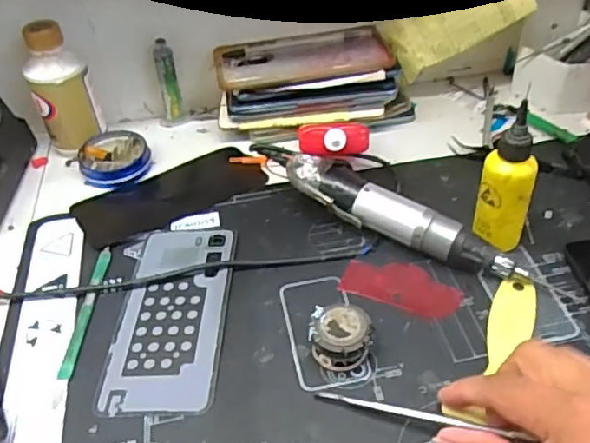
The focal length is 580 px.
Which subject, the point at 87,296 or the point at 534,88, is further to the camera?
the point at 534,88

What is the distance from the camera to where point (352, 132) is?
0.463 m

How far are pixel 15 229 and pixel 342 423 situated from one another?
32.1 centimetres

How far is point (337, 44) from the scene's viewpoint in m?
0.567

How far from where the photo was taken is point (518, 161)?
0.391 metres

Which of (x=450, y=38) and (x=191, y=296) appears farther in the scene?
(x=450, y=38)

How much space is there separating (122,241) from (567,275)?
34.0cm

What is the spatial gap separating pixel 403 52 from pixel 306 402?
34.9 cm

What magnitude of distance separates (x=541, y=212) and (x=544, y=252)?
4.5 cm

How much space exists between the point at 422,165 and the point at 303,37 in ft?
0.588

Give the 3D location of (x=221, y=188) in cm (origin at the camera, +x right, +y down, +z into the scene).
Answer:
(-7.3, -3.3, 58.8)

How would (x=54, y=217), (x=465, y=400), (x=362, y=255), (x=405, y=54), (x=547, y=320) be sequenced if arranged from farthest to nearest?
1. (x=405, y=54)
2. (x=54, y=217)
3. (x=362, y=255)
4. (x=547, y=320)
5. (x=465, y=400)

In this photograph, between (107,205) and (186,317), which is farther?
(107,205)

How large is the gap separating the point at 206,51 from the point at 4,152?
20.7 centimetres

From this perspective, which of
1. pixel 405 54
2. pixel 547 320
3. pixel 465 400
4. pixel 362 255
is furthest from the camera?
pixel 405 54

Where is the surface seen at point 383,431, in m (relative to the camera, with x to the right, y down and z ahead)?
(0.052, 0.123, 0.340)

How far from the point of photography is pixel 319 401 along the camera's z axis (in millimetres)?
356

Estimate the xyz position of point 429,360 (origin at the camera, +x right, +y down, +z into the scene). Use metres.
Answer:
(0.087, 0.090, 0.374)

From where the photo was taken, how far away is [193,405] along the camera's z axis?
1.186 ft

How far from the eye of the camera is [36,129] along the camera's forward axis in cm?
57.2

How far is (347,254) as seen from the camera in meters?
0.446

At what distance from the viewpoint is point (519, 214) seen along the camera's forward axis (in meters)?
0.412

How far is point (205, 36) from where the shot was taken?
0.578 meters
